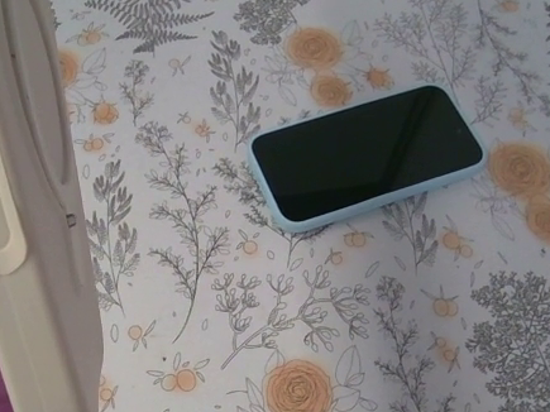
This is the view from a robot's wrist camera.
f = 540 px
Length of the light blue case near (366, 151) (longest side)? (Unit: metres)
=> 0.152m
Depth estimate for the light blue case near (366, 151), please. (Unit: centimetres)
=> 35.9cm
